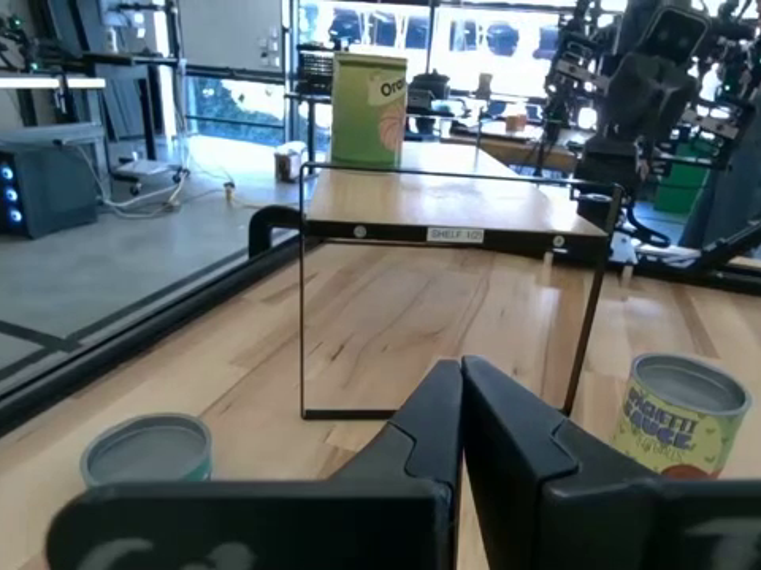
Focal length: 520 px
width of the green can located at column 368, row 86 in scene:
2.4 inches
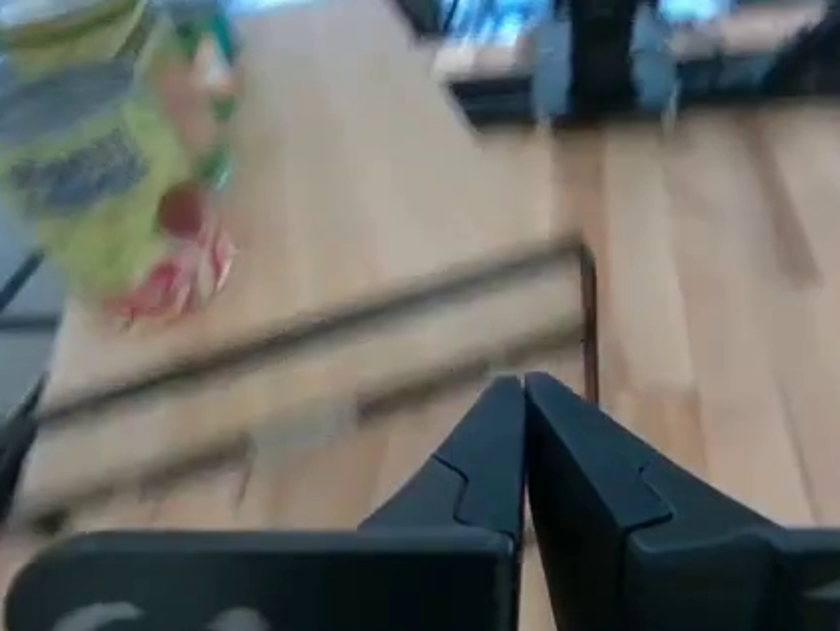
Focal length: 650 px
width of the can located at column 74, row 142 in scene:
2.3 inches
